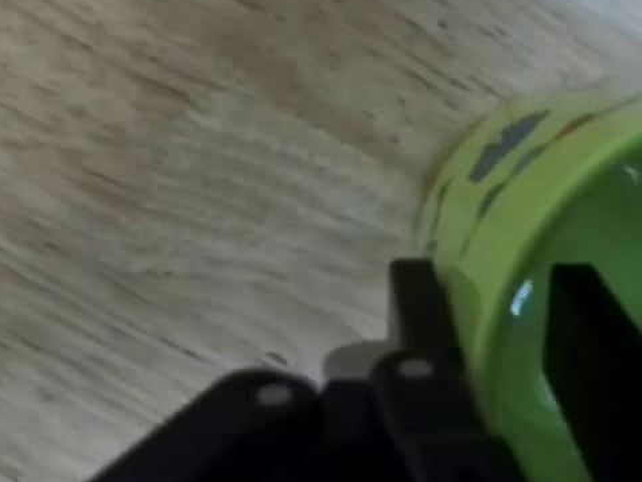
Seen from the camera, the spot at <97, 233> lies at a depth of 9 in.
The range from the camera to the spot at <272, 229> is 9 in.
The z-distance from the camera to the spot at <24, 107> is 9 in.
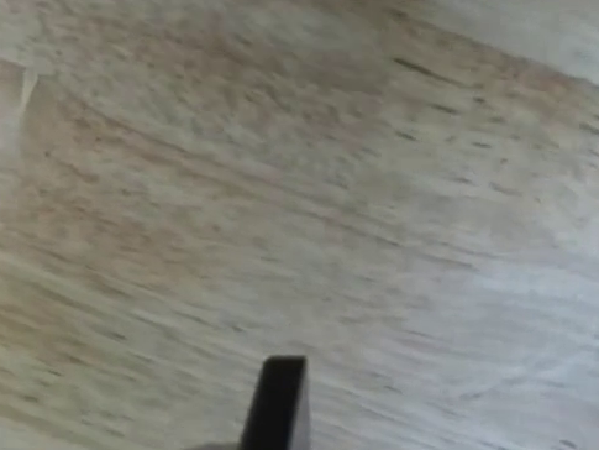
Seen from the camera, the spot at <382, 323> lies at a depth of 11 in.
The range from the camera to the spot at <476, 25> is 10 in.
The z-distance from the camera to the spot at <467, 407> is 11 in.
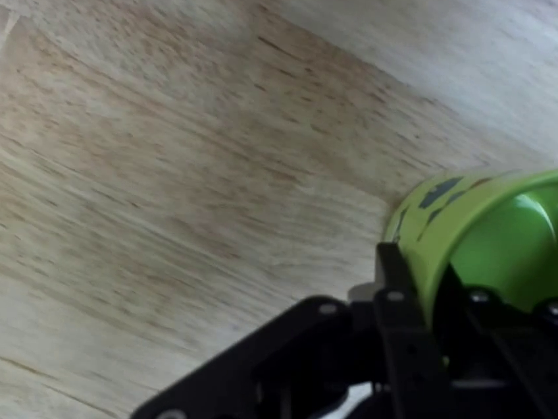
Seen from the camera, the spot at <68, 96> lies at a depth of 9 in.
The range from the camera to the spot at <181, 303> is 9 in.
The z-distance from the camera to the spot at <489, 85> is 8 in.
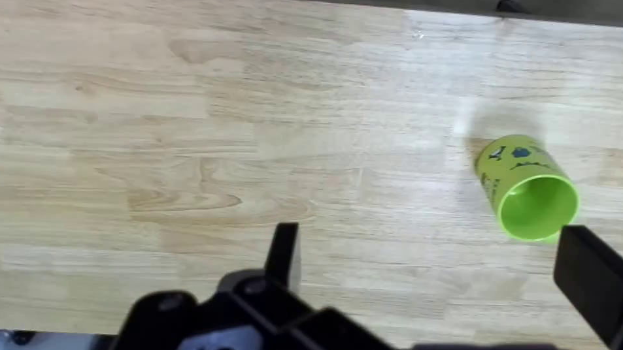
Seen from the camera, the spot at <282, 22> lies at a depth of 20 in.
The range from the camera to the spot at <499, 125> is 21 in.
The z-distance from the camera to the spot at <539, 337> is 29 in.
